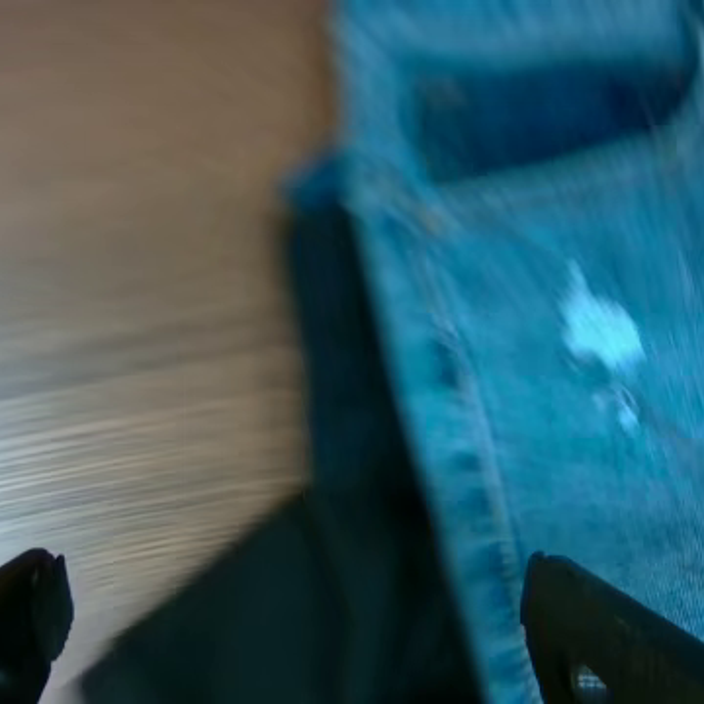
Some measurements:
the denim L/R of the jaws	right
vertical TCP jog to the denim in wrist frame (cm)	up 4.5
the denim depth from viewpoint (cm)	17.2
